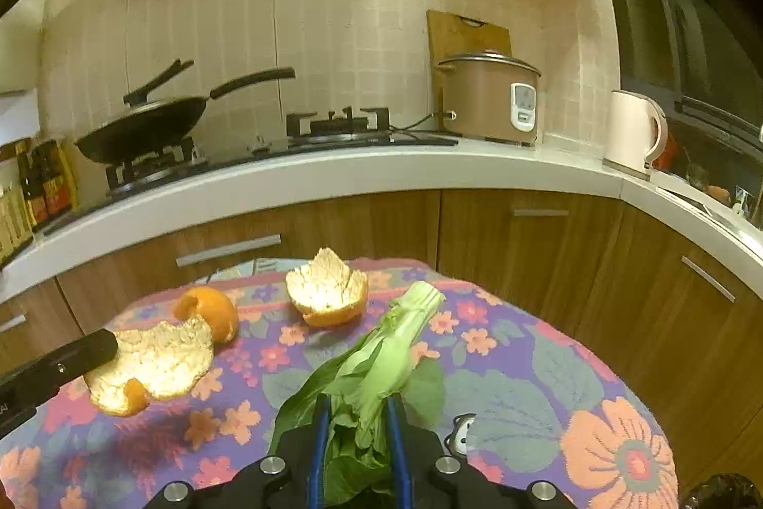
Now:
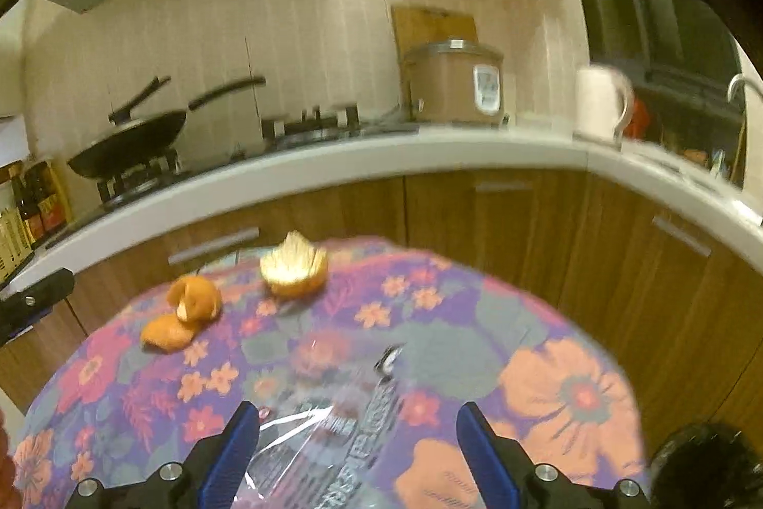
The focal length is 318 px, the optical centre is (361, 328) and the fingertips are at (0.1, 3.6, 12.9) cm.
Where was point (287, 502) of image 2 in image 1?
out of view
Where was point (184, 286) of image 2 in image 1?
[196, 300]
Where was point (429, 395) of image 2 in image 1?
[490, 463]
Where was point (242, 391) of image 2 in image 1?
[265, 443]
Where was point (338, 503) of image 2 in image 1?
out of view
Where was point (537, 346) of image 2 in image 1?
[595, 407]
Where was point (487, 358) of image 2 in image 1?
[547, 419]
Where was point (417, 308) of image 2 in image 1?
[470, 353]
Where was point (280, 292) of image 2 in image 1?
[313, 321]
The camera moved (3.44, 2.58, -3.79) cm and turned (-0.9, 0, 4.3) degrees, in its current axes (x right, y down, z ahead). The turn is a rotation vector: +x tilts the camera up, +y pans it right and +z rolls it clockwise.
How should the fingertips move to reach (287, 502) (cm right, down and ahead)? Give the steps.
Match in image 1: out of view, so can't triangulate
Depth ~ 15.1 cm
Right of the camera ~ -4.0 cm
Down from the camera ~ 9.4 cm
Offset = (right, down, depth) - fingertips = (-4.0, 9.4, 15.1) - (0.1, 3.6, 12.9) = (-4.1, 5.8, 2.2) cm
Between the fingers? no
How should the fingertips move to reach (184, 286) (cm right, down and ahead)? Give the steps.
Match in image 1: (196, 300)
Lens distortion: too large to triangulate
Depth ~ 27.8 cm
Right of the camera ~ -17.5 cm
Down from the camera ~ -4.2 cm
Offset = (right, down, depth) - fingertips = (-17.5, -4.2, 27.8) - (0.1, 3.6, 12.9) = (-17.6, -7.8, 14.9) cm
Between the fingers? no
